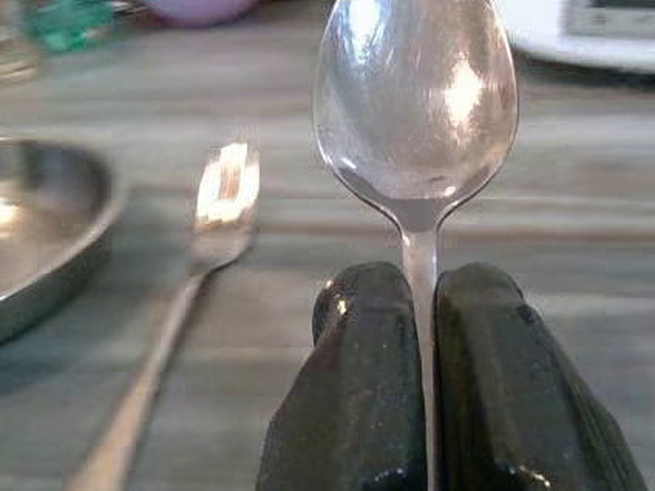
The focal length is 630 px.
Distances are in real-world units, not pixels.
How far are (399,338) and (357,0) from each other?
0.084m

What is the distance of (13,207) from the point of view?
26.5cm

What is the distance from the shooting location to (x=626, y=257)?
0.230 meters

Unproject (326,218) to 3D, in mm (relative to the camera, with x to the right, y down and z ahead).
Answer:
(0, -11, 266)

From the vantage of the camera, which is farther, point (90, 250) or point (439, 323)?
point (90, 250)

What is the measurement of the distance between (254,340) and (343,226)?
0.074 metres

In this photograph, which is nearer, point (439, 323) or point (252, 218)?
point (439, 323)

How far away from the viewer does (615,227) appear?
247mm

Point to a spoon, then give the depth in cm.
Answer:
(417, 81), 12.5 cm

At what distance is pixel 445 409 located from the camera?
75mm

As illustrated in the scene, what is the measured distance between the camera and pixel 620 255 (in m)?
0.231

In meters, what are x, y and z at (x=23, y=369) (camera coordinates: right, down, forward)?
(-0.096, 0.039, 0.202)

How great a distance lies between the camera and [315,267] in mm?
237

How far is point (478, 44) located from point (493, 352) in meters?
0.077

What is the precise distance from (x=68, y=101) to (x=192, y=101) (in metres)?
0.086

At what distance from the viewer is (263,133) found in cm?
34.6

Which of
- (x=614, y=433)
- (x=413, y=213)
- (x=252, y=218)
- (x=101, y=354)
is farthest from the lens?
(x=252, y=218)

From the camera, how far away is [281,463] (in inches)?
2.38
